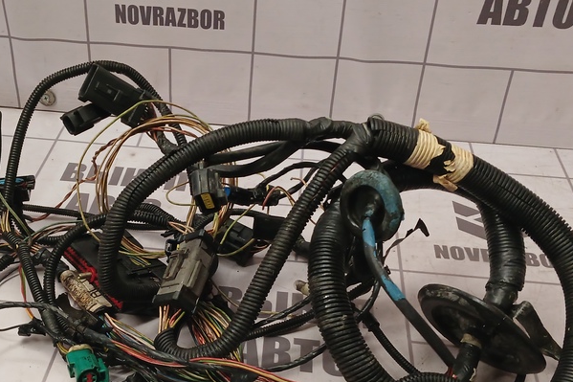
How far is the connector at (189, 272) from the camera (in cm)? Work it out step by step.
Edges: (207, 232), (171, 307)
Real span ≈ 7.2 cm
Apparent span = √((207 − 171)² + (307 − 232)²) = 83 px
Focal length ≈ 760 px
Distance = focal length × real span ÷ apparent span = 760 × 7.2 ÷ 83 = 65.9 cm
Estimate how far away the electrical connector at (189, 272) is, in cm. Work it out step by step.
Edges: (207, 233), (172, 307)
Real span ≈ 7.2 cm
Apparent span = √((207 − 172)² + (307 − 233)²) = 82 px
Distance = focal length × real span ÷ apparent span = 760 × 7.2 ÷ 82 = 66.7 cm
